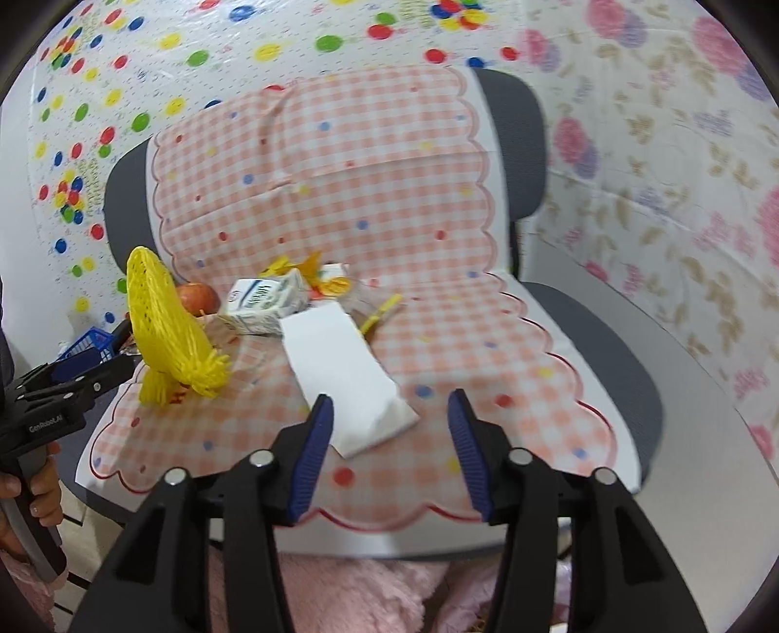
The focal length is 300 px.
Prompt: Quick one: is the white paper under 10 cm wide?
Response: Yep.

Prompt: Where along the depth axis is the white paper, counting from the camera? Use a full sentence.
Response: Measured from the camera, the white paper is 28.4 cm away.

